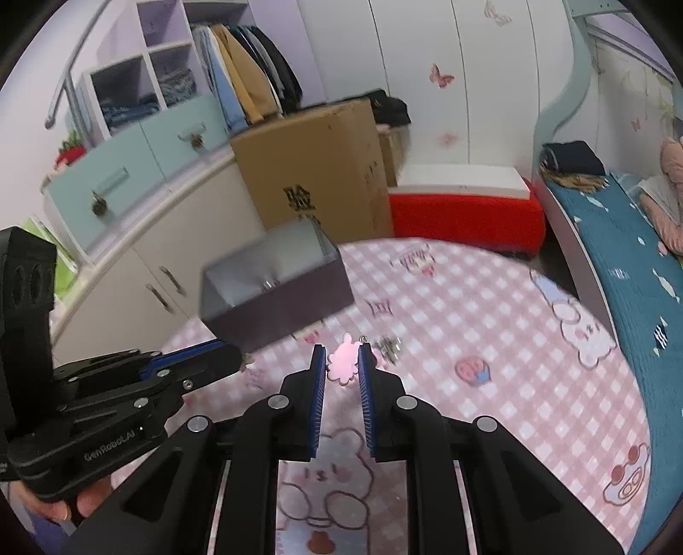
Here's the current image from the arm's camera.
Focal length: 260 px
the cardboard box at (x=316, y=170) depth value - 30.5 inches
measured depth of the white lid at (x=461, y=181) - 42.2 inches
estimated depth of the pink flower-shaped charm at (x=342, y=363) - 4.9 inches
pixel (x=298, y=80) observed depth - 41.8 inches
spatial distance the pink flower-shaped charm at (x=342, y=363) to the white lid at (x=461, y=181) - 47.9 inches
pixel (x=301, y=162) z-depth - 30.2 inches
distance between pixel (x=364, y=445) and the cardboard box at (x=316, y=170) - 30.7 inches
